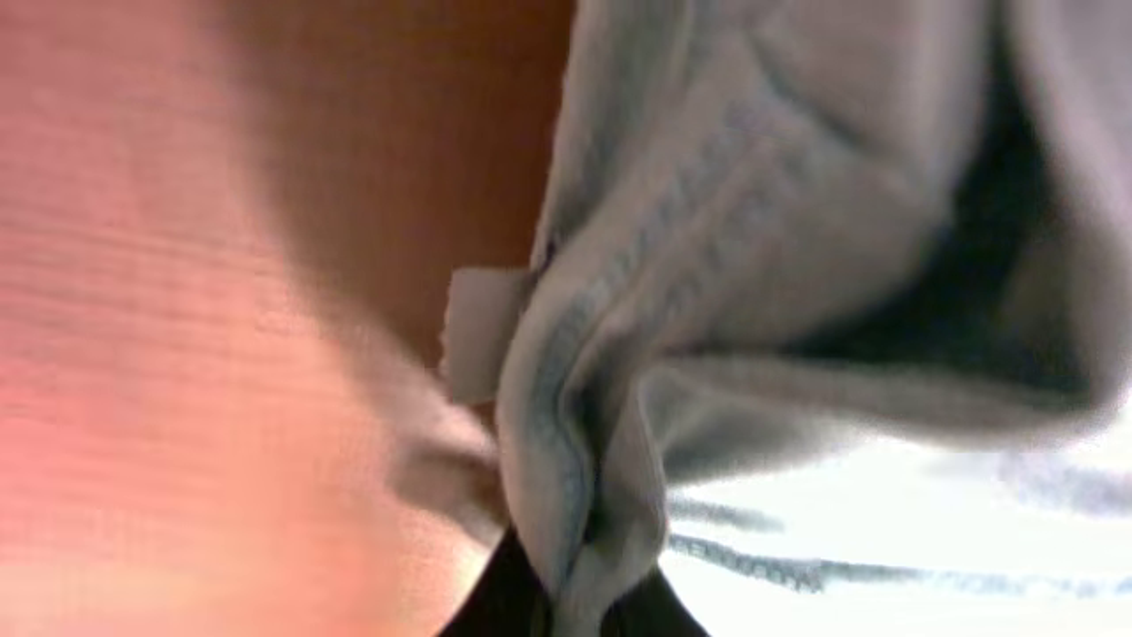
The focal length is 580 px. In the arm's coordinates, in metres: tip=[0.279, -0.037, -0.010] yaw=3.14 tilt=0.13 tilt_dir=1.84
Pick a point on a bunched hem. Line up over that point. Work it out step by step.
Bunched hem: pixel (584, 462)
Going straight down, the gripper lands at: (563, 497)
Gap right in the image ~ 0.003 m
Gap up in the image ~ 0.010 m
Image right, in the arm's axes = (cos(yaw), sin(yaw)) = (cos(3.14), sin(3.14)) = (-1.000, 0.002)
Image up, in the arm's axes = (-sin(yaw), cos(yaw)) = (-0.002, -1.000)
Move = gap right * image right + gap up * image up = 0.003 * (-1.000, 0.002) + 0.010 * (-0.002, -1.000) = (-0.003, -0.010) m
Target = tip + move = (0.279, -0.037) + (-0.003, -0.010) = (0.276, -0.047) m
Distance to move = sqrt((-0.003)**2 + (-0.010)**2) = 0.010 m
Already lined up (within 0.02 m)? 0.010 < 0.02, so yes
